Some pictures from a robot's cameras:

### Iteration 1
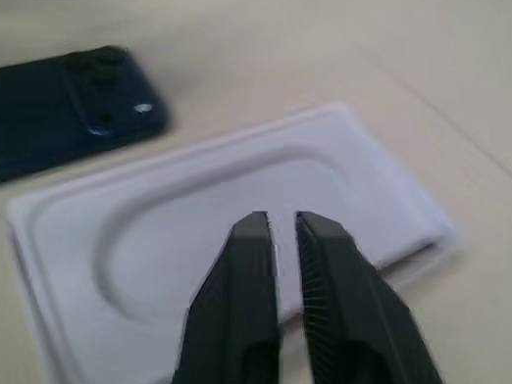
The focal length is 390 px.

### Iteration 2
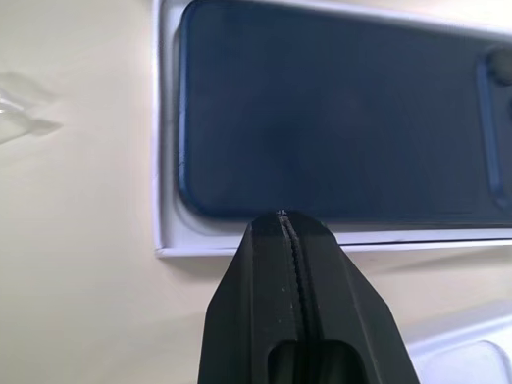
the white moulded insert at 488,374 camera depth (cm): 14.1
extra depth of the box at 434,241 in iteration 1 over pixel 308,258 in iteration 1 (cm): 10.6
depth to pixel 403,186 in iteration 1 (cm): 20.2
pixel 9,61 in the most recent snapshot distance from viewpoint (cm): 13.2
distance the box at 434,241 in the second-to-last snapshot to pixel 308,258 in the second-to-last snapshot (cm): 13.0
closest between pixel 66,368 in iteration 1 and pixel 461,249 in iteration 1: pixel 66,368 in iteration 1
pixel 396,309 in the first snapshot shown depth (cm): 6.6
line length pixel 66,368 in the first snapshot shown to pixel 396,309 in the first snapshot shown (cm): 11.5
